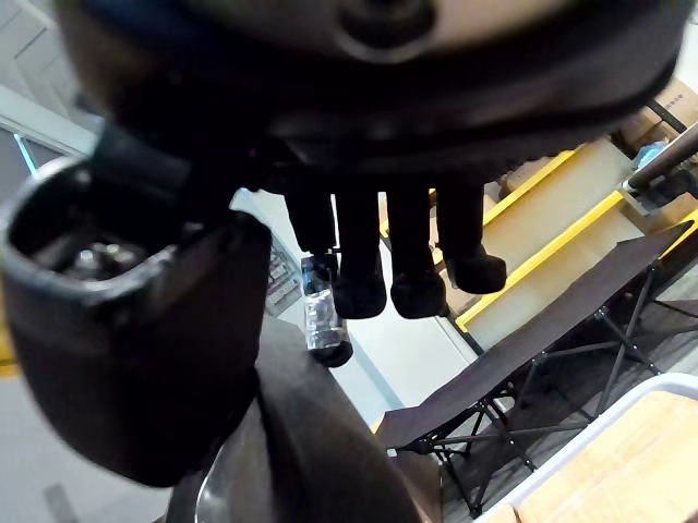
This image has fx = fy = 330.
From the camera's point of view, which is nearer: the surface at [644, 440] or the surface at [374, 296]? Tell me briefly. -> The surface at [374, 296], I think.
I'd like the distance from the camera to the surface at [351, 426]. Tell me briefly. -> Close to 7.8 centimetres.
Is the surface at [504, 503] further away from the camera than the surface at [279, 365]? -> yep
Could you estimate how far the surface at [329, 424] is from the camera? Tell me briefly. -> Approximately 6.6 centimetres.
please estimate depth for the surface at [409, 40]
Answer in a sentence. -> I'd estimate 4.3 centimetres.
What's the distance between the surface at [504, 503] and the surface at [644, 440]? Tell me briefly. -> approx 19.1 centimetres
